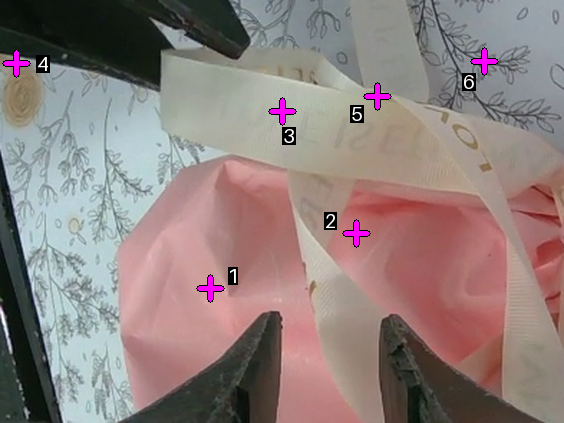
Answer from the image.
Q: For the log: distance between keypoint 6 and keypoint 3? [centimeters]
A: 10.2
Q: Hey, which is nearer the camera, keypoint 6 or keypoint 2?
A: keypoint 2
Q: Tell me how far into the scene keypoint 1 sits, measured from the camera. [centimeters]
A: 20.5
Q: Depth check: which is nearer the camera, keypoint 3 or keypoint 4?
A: keypoint 3
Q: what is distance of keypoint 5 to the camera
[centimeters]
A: 16.9
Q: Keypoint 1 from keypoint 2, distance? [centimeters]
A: 5.7
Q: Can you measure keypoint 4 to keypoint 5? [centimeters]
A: 29.7
